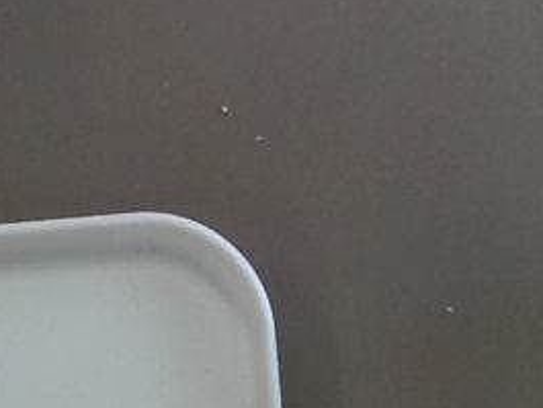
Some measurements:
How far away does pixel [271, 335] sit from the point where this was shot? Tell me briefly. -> 25.7 cm from the camera.
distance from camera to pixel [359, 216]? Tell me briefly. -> That's 27.0 cm.
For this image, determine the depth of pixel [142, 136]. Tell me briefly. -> Around 27.3 cm.
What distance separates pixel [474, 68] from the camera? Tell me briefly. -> I'd say 27.5 cm.
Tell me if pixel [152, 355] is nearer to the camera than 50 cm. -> Yep
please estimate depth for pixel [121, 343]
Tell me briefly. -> 26.3 cm, roughly.
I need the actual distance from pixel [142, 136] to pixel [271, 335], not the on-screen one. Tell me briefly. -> Looks like 6.8 cm.
